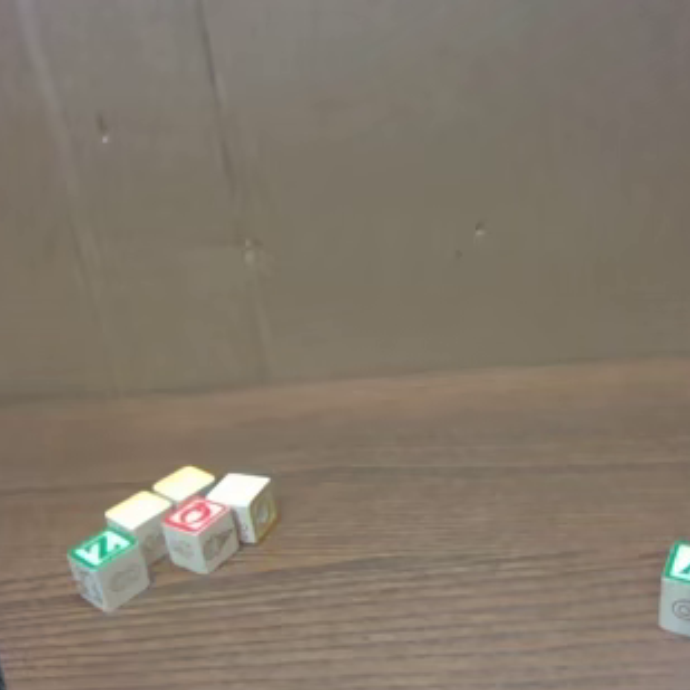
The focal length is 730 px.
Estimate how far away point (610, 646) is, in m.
0.329
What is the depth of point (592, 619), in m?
0.345
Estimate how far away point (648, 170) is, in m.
0.532
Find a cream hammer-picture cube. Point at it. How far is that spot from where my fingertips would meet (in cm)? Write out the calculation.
Where the fingertips would meet: pixel (344, 665), depth ≈ 9.5 cm
Cream hammer-picture cube: pixel (108, 559), depth ≈ 39.3 cm
Ahead = object depth - fingertip depth = 39.3 - 9.5 = 29.8 cm
Right of the fingertips ≈ -12.9 cm
Down from the fingertips ≈ 5.2 cm
Total distance = sqrt(ahead^2 + right^2 + down^2) = sqrt(29.8^2 + (-12.9)^2 + 5.2^2) = 32.9 cm
